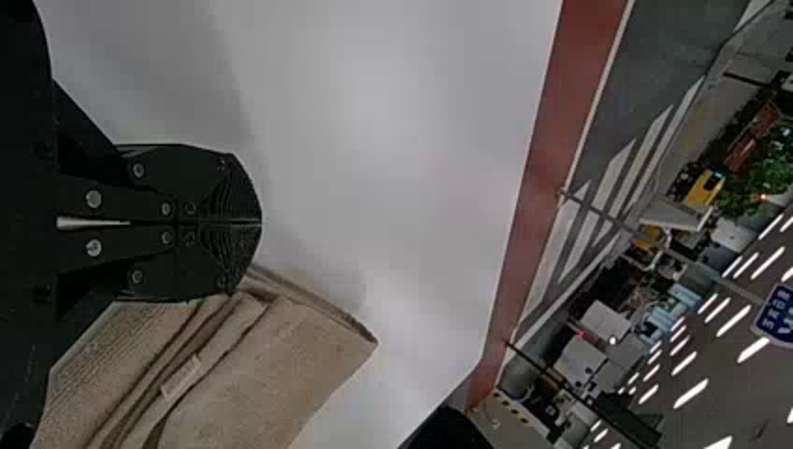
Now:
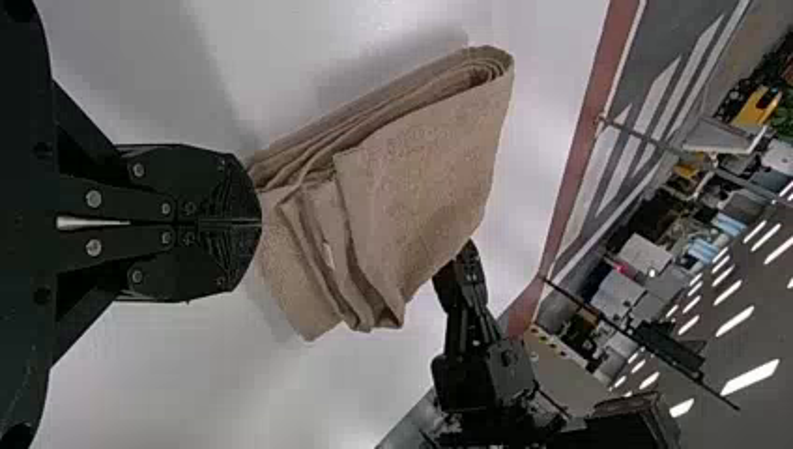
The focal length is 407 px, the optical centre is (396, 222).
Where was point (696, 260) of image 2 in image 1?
[655, 328]
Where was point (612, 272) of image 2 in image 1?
[575, 337]
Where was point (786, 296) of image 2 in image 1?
[737, 370]
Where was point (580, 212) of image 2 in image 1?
[544, 276]
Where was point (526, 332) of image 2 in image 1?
[488, 396]
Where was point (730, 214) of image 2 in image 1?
[685, 285]
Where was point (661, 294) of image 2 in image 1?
[621, 362]
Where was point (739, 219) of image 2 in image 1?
[694, 290]
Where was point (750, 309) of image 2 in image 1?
[705, 382]
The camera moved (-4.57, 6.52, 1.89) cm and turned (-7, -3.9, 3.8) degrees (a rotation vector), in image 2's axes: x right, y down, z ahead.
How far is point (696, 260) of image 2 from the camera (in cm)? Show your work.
In image 1: (655, 328)
Lens distortion: small
With the camera's turn undone = (655, 328) rotated by (7, 3.9, -3.8) degrees = (694, 261)
Shift in x = 694 - 696 = -2 px, too small to triangulate
Depth ≈ 831.9 cm
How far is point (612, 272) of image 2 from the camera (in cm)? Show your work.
In image 1: (575, 337)
Lens distortion: small
With the camera's turn undone = (575, 337) rotated by (7, 3.9, -3.8) degrees = (610, 275)
Shift in y = 275 - 272 = 3 px, too small to triangulate
Depth ≈ 817.2 cm
